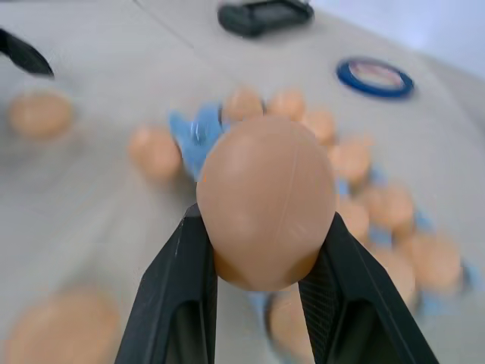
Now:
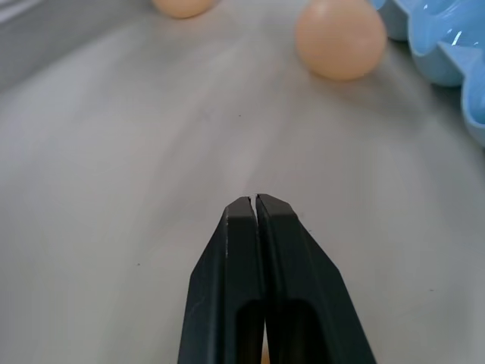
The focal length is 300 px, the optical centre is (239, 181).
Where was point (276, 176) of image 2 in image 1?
[100, 261]
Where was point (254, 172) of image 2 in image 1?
[84, 259]
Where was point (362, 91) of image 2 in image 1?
[169, 196]
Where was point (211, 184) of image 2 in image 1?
[49, 272]
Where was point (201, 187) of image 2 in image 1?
[41, 275]
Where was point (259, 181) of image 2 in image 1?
[87, 266]
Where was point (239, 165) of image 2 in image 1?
[74, 255]
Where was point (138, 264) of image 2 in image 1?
out of view
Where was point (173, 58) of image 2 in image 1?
[33, 174]
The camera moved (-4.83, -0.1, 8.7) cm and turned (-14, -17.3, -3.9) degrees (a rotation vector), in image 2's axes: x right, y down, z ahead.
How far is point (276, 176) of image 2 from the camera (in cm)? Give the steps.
Same point in image 1: (100, 261)
Lens distortion: small
With the camera's turn undone = (100, 261) rotated by (14, 17.3, 3.9) degrees = (200, 176)
Shift in x = 200 - 276 = -76 px
Pixels from centre = 200 - 239 = -39 px
Depth = (focal length · move right - pixels from centre · move ahead) / shift = (300 · (-4.83) - (-39) · 8.7) / (-76) = (-1449 - (-339.3)) / (-76) = -1109.7 / (-76) = 14.6 cm
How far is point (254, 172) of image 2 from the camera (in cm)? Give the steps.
Same point in image 1: (84, 259)
Lens distortion: small
With the camera's turn undone = (84, 259) rotated by (14, 17.3, 3.9) degrees = (187, 173)
Shift in x = 187 - 254 = -67 px
Pixels from centre = 187 - 239 = -52 px
Depth = (focal length · move right - pixels from centre · move ahead) / shift = (300 · (-4.83) - (-52) · 8.7) / (-67) = (-1449 - (-452.4)) / (-67) = -996.6 / (-67) = 14.9 cm
